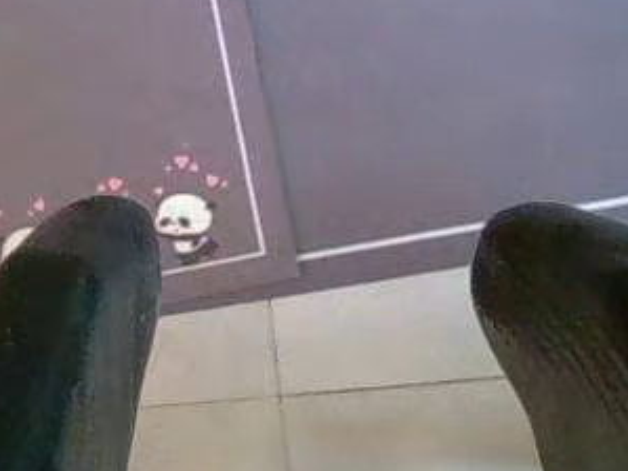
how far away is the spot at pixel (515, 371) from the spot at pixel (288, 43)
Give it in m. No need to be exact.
I'd say 0.57 meters.
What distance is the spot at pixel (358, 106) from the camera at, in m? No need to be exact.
The depth is 0.64 meters.
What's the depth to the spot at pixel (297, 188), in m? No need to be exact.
Maybe 0.65 meters.
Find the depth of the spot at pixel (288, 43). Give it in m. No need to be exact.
The depth is 0.64 meters.
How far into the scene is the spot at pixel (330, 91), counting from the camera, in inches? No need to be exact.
It's 25 inches away.
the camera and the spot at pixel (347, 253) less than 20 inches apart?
No
